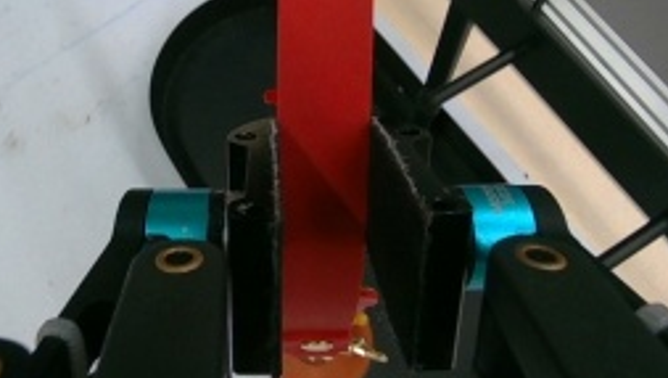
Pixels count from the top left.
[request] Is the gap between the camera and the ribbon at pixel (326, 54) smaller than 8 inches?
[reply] yes
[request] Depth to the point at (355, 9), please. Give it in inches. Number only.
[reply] 3.6
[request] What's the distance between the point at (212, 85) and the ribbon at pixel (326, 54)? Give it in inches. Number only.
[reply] 12.1
